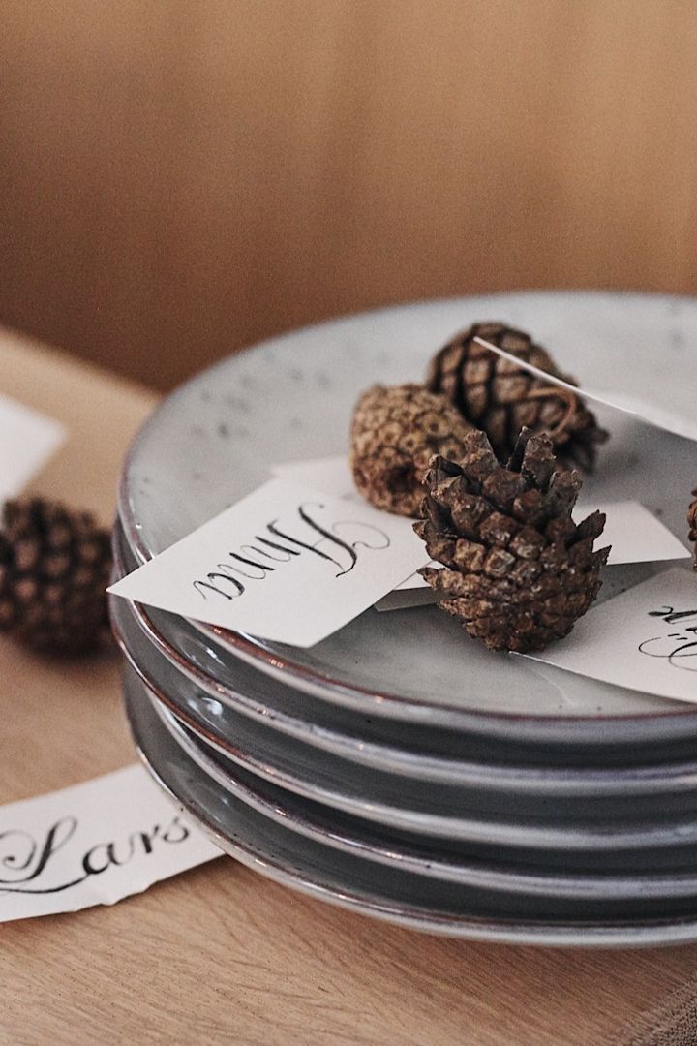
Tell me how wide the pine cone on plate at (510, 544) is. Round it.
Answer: 0.04 m
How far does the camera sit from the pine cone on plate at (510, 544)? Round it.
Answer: 0.39 m
